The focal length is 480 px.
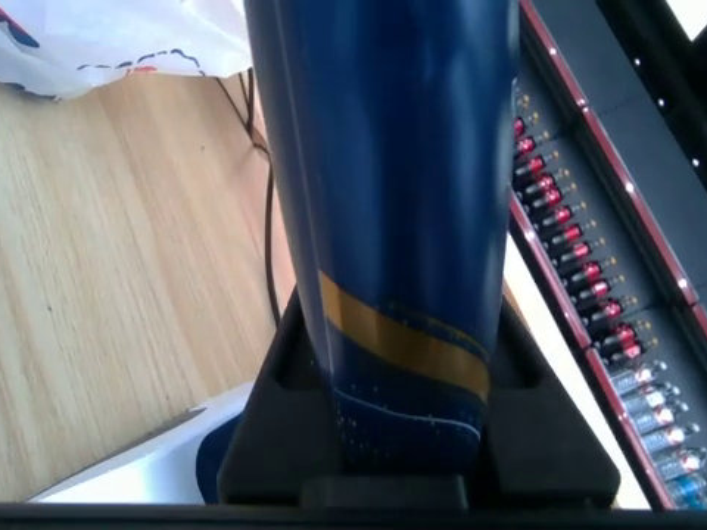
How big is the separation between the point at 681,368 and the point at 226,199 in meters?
1.751

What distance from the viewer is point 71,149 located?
21.6cm

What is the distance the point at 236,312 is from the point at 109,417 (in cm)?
11.8

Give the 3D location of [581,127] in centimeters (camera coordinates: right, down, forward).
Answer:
(79.9, -48.3, 168.8)

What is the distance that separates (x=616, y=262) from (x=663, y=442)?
57.4cm

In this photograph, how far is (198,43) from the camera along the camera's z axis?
240 millimetres

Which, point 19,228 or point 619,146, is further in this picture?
point 619,146

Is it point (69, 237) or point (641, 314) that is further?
point (641, 314)

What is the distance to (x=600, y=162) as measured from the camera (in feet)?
5.434

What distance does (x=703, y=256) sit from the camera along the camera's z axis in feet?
5.303

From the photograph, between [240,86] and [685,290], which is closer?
[240,86]

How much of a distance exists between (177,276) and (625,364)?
1.640 metres

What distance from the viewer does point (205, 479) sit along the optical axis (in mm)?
123

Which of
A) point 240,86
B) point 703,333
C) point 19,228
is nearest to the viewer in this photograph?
point 19,228

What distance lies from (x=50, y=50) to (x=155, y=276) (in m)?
0.101

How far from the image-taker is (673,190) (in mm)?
1655

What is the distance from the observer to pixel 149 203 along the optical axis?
25.1 cm

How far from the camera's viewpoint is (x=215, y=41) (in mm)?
249

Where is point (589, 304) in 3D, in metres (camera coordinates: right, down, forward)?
(0.776, 0.129, 1.581)

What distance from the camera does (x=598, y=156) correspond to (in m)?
1.652

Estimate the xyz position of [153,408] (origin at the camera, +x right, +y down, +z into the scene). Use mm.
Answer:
(-78, 56, 189)

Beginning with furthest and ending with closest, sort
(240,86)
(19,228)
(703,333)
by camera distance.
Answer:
(703,333) → (240,86) → (19,228)

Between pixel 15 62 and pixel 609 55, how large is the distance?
2006 mm
